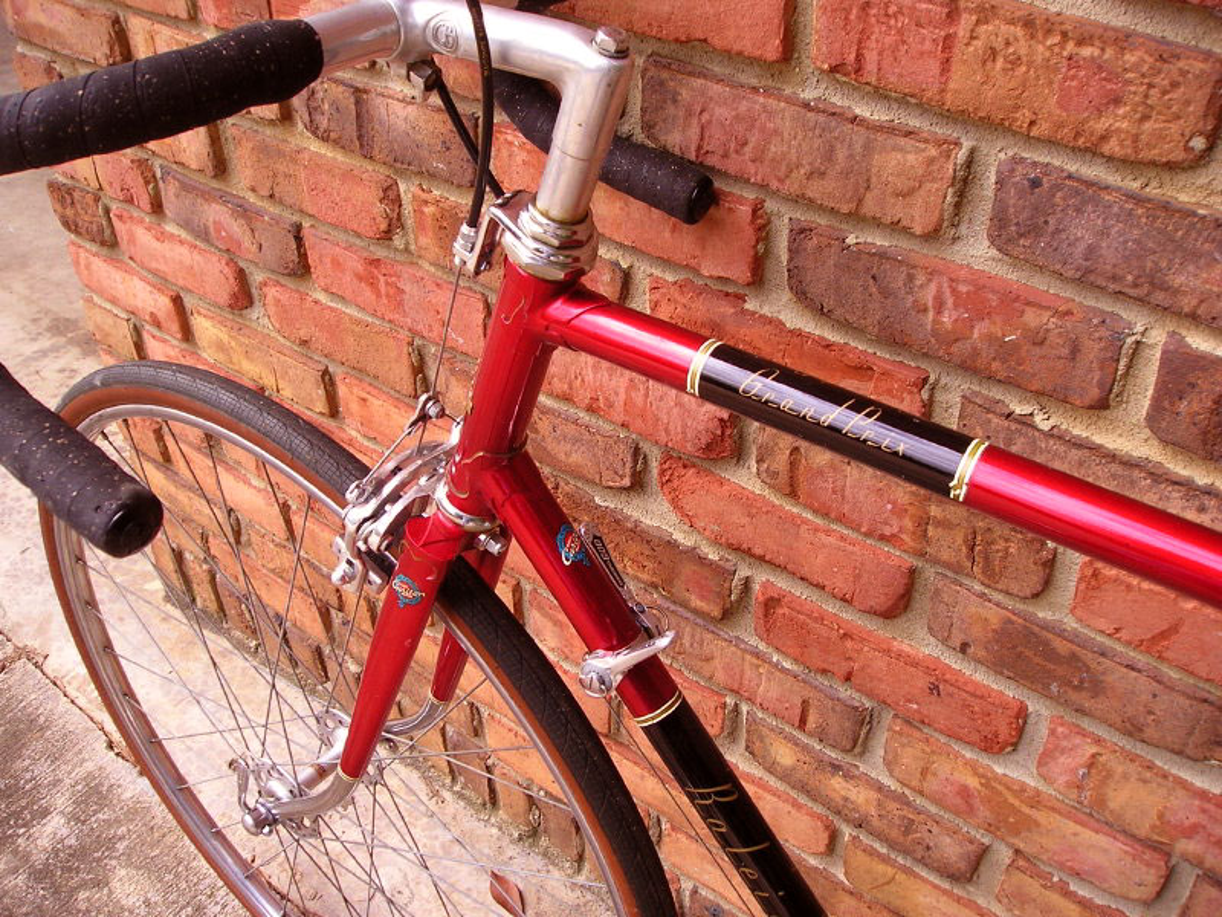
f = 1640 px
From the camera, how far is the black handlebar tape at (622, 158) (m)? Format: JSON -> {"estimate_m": 0.901}
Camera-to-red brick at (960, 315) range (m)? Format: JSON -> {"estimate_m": 0.891}
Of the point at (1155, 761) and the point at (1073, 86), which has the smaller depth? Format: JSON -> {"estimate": "point at (1073, 86)"}
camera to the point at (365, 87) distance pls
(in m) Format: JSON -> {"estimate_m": 1.100}
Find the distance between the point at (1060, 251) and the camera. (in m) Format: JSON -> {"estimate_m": 0.845}
